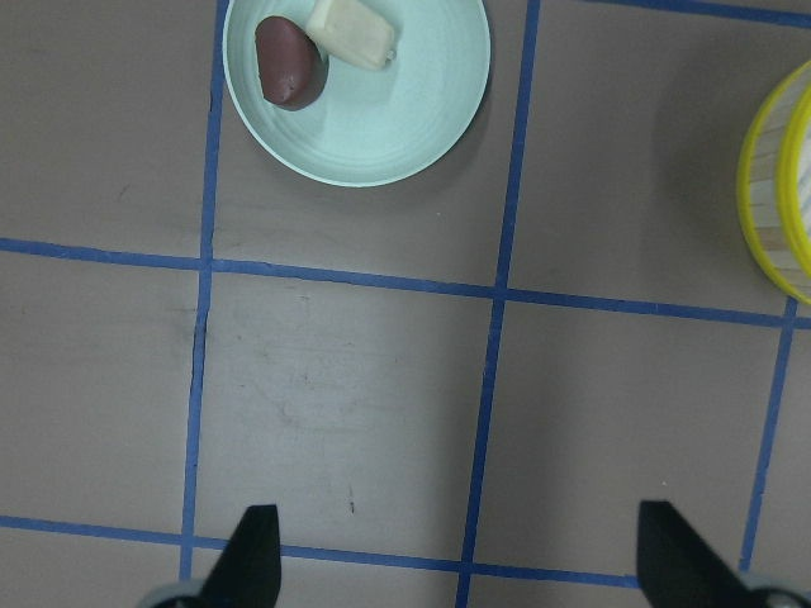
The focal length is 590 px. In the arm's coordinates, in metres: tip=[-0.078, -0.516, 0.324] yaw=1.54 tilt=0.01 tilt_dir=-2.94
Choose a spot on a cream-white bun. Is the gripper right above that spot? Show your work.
Cream-white bun: at (355, 32)
Where the gripper would land: (425, 337)
Gap right in the picture: about -0.050 m
Gap up in the picture: about 0.231 m
Picture right, in the arm's axes = (cos(yaw), sin(yaw)) = (cos(1.54), sin(1.54)) = (0.031, 1.000)
Picture up, in the arm's axes = (-sin(yaw), cos(yaw)) = (-1.000, 0.031)
Move = gap right * picture right + gap up * picture up = -0.050 * (0.031, 1.000) + 0.231 * (-1.000, 0.031) = (-0.233, -0.043) m
Target = tip + move = (-0.078, -0.516) + (-0.233, -0.043) = (-0.311, -0.559) m
Distance to move = sqrt((-0.233)^2 + (-0.043)^2) = 0.237 m
Lined up (within 0.02 m)? 0.237 >= 0.02, so no
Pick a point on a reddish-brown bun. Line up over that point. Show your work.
Reddish-brown bun: at (289, 61)
Where the gripper would land: (425, 337)
Gap right in the picture: about -0.097 m
Gap up in the picture: about 0.209 m
Picture right, in the arm's axes = (cos(yaw), sin(yaw)) = (cos(1.54), sin(1.54)) = (0.031, 1.000)
Picture up, in the arm's axes = (-sin(yaw), cos(yaw)) = (-1.000, 0.031)
Move = gap right * picture right + gap up * picture up = -0.097 * (0.031, 1.000) + 0.209 * (-1.000, 0.031) = (-0.212, -0.091) m
Target = tip + move = (-0.078, -0.516) + (-0.212, -0.091) = (-0.290, -0.607) m
Distance to move = sqrt((-0.212)^2 + (-0.091)^2) = 0.231 m
Lined up before the move (within 0.02 m)? 0.231 >= 0.02, so no
